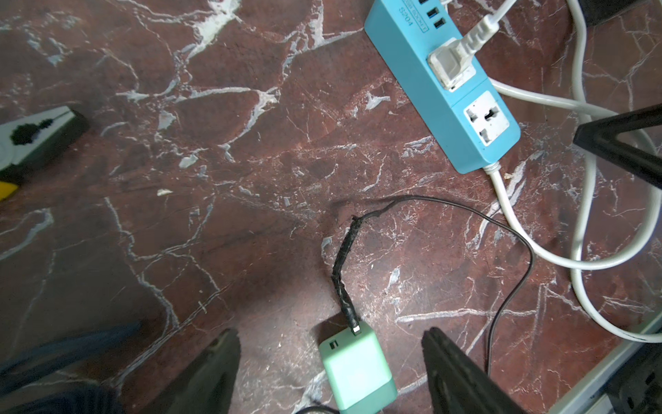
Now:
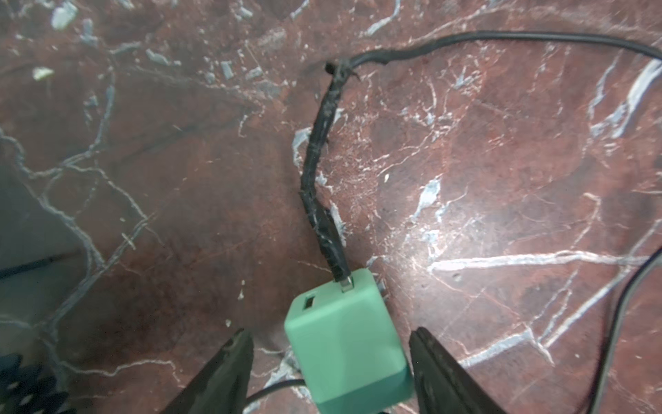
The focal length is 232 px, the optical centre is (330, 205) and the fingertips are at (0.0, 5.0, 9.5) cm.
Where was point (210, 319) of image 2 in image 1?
[255, 365]
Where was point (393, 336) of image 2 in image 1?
[384, 362]
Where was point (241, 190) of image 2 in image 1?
[287, 272]
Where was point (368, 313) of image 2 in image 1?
[371, 348]
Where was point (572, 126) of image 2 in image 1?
[458, 243]
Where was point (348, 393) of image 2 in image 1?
[360, 400]
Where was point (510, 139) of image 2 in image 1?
[432, 248]
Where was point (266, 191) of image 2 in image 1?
[303, 273]
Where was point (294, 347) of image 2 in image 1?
[327, 373]
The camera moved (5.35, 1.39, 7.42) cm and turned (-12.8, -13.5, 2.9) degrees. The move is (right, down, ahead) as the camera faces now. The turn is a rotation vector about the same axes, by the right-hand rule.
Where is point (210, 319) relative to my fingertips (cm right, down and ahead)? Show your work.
Same point in image 1: (255, 365)
Lens distortion: small
Without the rotation = (255, 365) rotated by (12.8, 13.5, -2.9) degrees = (323, 295)
Parallax in x = 323 − 210 = 113 px
Pixels from centre = 323 − 330 = -7 px
Depth = (focal length × move right − pixels from centre × move ahead) / parallax = (232 × 5.35 − (-7) × 7.42) / 113 = (1241.2 − (-51.94)) / 113 = 1293.14 / 113 = 11.4 cm
Right of the camera ≈ -5.9 cm
Down from the camera ≈ 5.3 cm
Offset = (right, down, depth) − fingertips = (-5.9, 5.3, 11.4) − (0.0, 5.0, 9.5) = (-5.9, 0.3, 1.9) cm
Between the fingers? no
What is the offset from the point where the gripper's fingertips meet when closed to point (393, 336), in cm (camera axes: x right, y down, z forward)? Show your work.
Same point in image 1: (384, 362)
Lens distortion: small
Without the rotation = (384, 362) rotated by (12.8, 13.5, -2.9) degrees = (443, 301)
Parallax in x = 443 − 393 = 50 px
Pixels from centre = 443 − 330 = 113 px
Depth = (focal length × move right − pixels from centre × move ahead) / parallax = (232 × 5.35 − 113 × 7.42) / 50 = (1241.2 − 838.46) / 50 = 402.74 / 50 = 8.1 cm
Right of the camera ≈ 2.2 cm
Down from the camera ≈ 4.2 cm
Offset = (right, down, depth) − fingertips = (2.2, 4.2, 8.1) − (0.0, 5.0, 9.5) = (2.2, -0.8, -1.4) cm
Between the fingers? maybe
